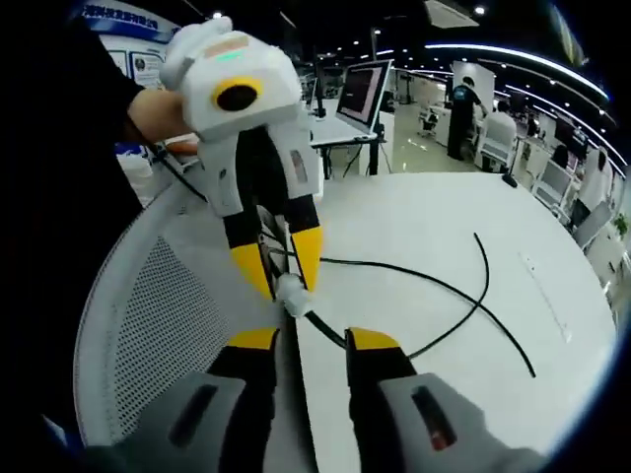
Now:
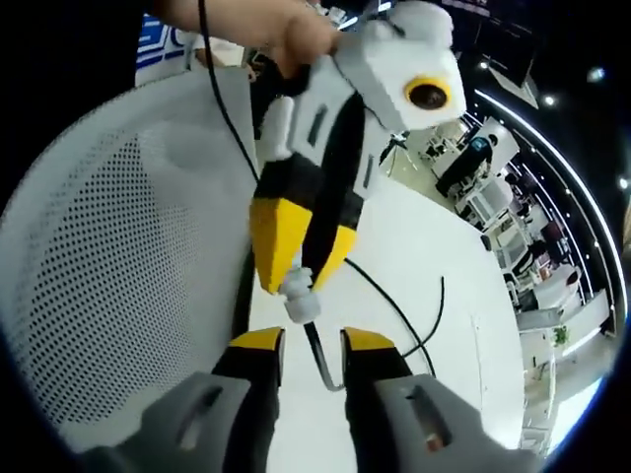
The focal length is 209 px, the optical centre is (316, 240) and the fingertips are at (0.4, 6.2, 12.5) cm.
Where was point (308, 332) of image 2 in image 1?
[314, 322]
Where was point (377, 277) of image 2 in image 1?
[406, 263]
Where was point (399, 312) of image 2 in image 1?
[442, 285]
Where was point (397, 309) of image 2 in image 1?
[439, 283]
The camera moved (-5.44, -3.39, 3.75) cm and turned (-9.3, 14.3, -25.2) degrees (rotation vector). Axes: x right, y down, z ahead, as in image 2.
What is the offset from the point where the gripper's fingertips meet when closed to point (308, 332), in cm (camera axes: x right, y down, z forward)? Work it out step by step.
Same point in image 1: (314, 322)
Lens distortion: small
With the camera's turn undone = (314, 322) rotated by (9.3, -14.3, 25.2) degrees = (235, 269)
Shift in x = 235 - 308 = -73 px
Pixels from centre = 235 - 316 = -81 px
Depth = (focal length * move right - pixels from centre * move ahead) / shift = (209 * (-5.44) - (-81) * 3.75) / (-73) = (-1136.96 - (-303.75)) / (-73) = -833.21 / (-73) = 11.4 cm
Right of the camera: about -0.5 cm
Down from the camera: about 5.5 cm
From the fingertips = (right, down, depth) - fingertips = (-0.5, 5.5, 11.4) - (0.4, 6.2, 12.5) = (-0.9, -0.7, -1.1) cm
Is that point where the fingertips would close? yes
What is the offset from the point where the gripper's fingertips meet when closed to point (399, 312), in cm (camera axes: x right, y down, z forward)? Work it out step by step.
Same point in image 1: (442, 285)
Lens distortion: too large to triangulate
Depth by eye: about 33.9 cm
Right of the camera: about 15.1 cm
Down from the camera: about 13.1 cm
From the fingertips = (right, down, depth) - fingertips = (15.1, 13.1, 33.9) - (0.4, 6.2, 12.5) = (14.7, 6.9, 21.4) cm
Is that point where the fingertips would close? no
